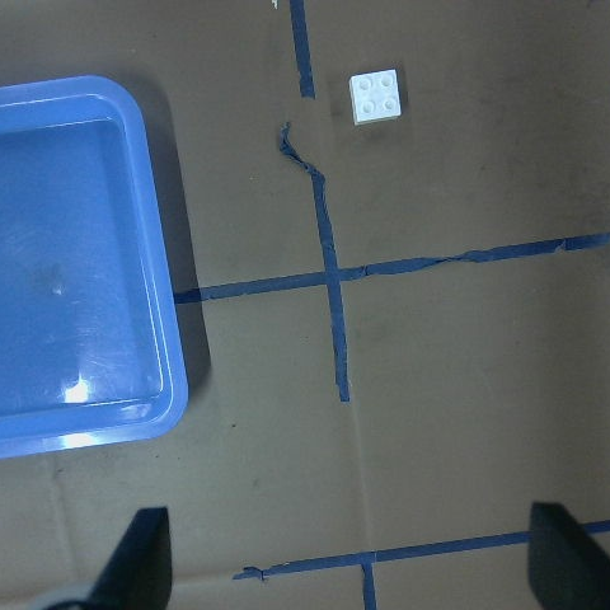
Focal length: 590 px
> Sideways and up-down adjustment to point the claw at the blue tray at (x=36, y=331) in inches? Roughly is fine. Don't use digits.
Left: nine inches; up: zero inches
> Along the gripper's axis, how far is the blue tray ahead of the jaws in inches? Roughly is fine. Don't use digits.
Twelve inches
